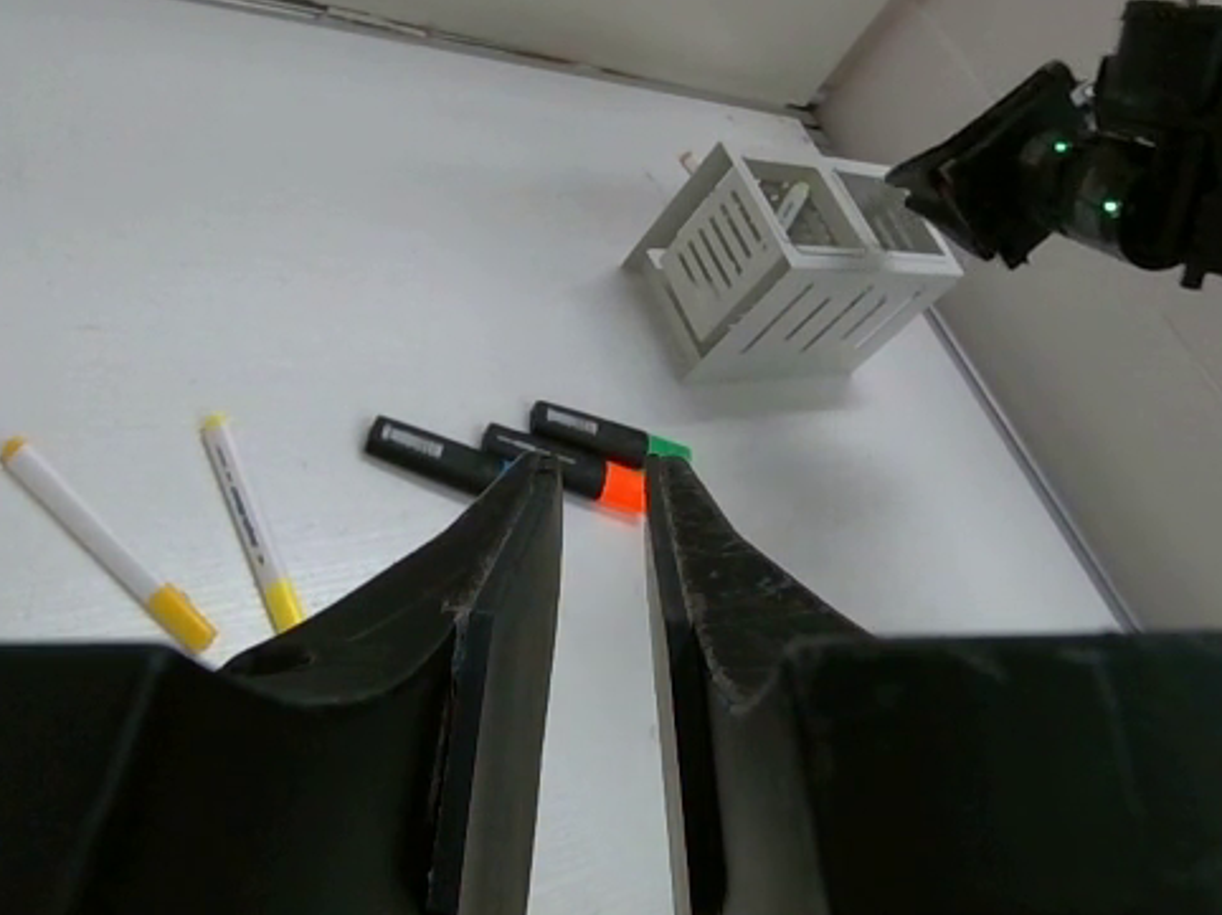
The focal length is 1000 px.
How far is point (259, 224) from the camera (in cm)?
57.5
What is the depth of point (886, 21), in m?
1.03
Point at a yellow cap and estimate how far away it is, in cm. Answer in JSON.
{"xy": [171, 609], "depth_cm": 41.5}
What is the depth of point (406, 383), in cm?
56.1
